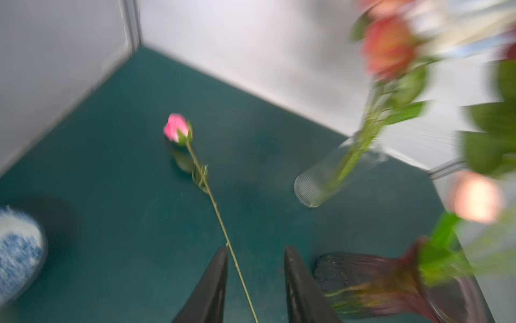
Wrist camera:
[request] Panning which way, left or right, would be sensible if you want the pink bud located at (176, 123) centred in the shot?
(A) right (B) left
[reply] B
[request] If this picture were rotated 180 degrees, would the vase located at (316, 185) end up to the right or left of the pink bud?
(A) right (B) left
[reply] B
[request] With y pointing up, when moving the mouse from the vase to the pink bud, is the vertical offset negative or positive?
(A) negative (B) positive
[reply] B
